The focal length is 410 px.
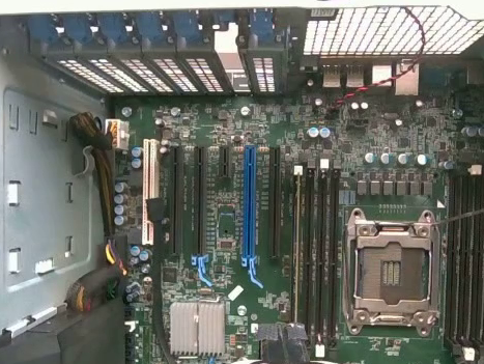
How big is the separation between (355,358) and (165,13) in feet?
0.953

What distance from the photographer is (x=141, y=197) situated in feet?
1.140

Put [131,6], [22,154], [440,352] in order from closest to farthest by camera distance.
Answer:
[131,6] < [22,154] < [440,352]

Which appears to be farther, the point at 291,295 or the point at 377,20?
the point at 291,295

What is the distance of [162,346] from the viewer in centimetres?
33.6

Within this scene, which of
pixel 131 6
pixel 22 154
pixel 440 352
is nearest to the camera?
pixel 131 6

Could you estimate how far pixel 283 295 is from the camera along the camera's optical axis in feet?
1.094

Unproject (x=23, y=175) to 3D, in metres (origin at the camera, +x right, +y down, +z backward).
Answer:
(-0.127, -0.003, -0.240)

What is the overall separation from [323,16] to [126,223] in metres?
0.231

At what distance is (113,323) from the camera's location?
30.2 cm

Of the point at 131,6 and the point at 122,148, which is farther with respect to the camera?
the point at 122,148

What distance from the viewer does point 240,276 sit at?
33.8 centimetres

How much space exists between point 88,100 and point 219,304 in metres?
0.192

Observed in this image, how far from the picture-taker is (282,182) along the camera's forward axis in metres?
0.336

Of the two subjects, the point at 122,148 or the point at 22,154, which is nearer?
the point at 22,154

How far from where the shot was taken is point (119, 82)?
1.013 ft

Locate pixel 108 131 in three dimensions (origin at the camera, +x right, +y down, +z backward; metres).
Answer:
(-0.103, -0.039, -0.320)

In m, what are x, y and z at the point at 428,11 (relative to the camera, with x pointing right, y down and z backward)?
(0.103, -0.094, -0.225)

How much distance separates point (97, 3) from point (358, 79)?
199 millimetres

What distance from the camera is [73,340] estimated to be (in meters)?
0.246

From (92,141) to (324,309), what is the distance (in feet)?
0.723

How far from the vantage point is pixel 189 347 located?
1.087 feet

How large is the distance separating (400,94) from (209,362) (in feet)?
0.858
